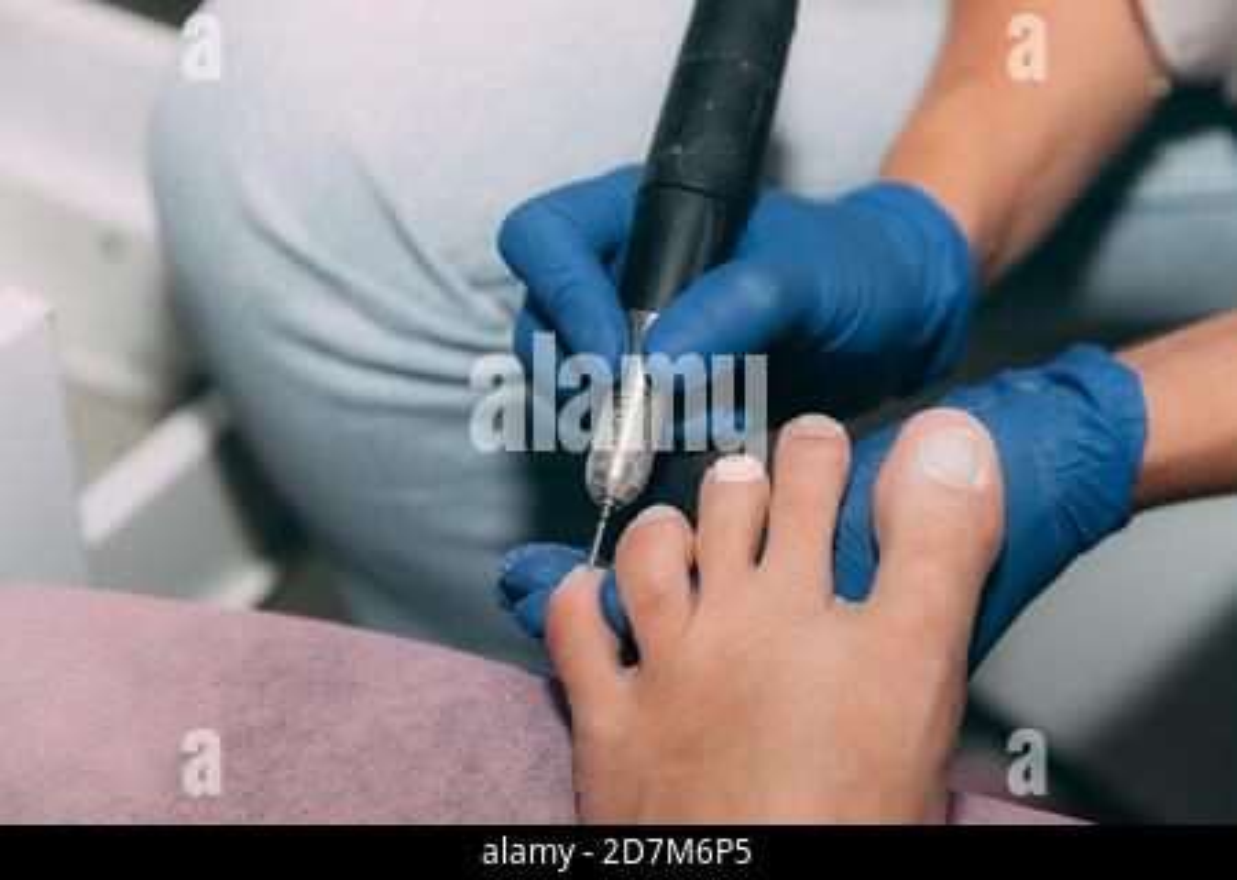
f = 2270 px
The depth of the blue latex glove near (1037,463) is 44.8 centimetres.
